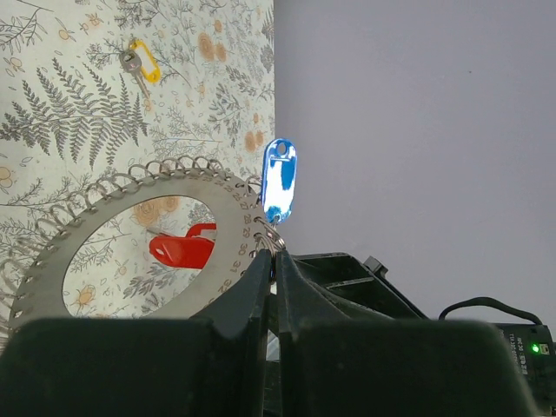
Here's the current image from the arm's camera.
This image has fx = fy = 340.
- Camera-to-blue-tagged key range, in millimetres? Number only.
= 187
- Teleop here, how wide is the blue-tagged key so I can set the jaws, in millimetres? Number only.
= 18
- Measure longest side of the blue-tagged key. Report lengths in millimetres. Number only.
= 47
